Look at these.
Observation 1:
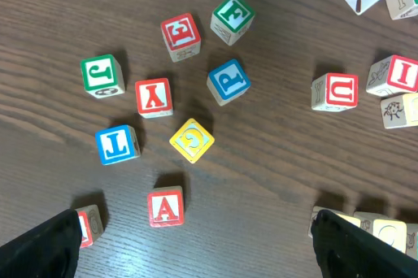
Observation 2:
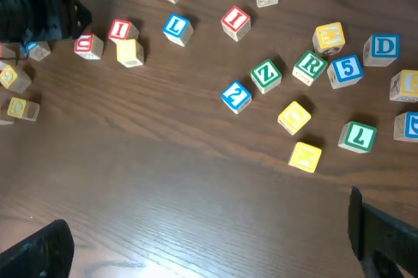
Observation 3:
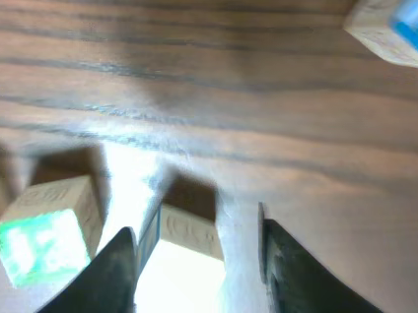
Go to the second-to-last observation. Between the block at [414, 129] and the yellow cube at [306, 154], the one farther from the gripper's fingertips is the block.
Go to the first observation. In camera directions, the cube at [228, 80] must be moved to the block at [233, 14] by 0.6 cm to the right, 6.2 cm up and 0.5 cm forward.
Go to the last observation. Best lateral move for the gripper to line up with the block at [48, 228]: left.
